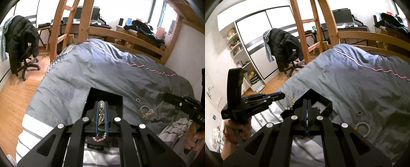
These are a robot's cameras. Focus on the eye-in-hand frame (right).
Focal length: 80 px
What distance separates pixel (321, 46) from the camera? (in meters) 0.813 m
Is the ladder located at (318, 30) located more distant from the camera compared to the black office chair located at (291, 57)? nope
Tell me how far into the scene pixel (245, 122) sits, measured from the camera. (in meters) 0.131 m
